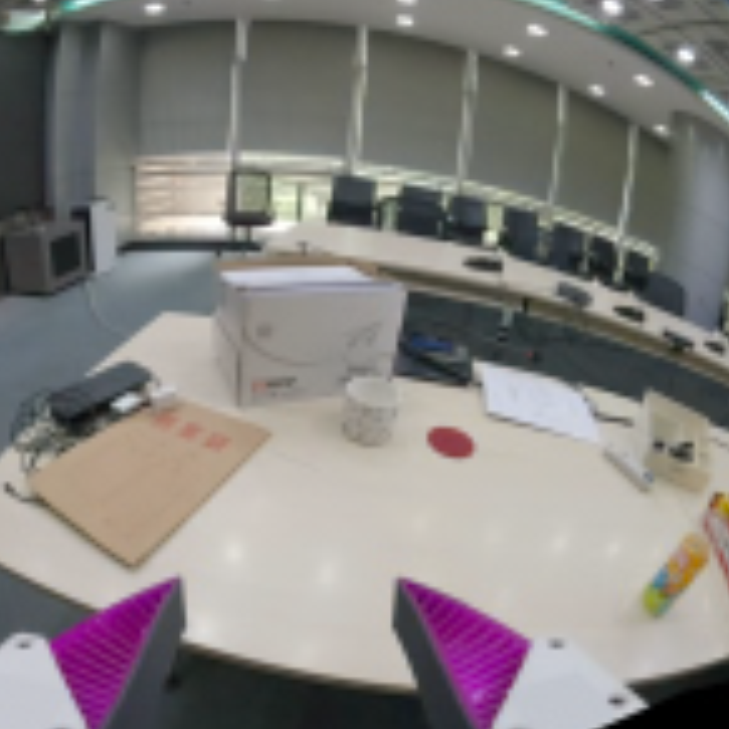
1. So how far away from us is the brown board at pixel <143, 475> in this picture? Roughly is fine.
Seen from the camera, the brown board at pixel <143, 475> lies at a depth of 0.6 m.
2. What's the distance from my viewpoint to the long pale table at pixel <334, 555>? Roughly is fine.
Measured from the camera, the long pale table at pixel <334, 555> is 0.5 m away.
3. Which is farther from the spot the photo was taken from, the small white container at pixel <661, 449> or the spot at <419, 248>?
Of the small white container at pixel <661, 449> and the spot at <419, 248>, the more remote from the camera is the spot at <419, 248>.
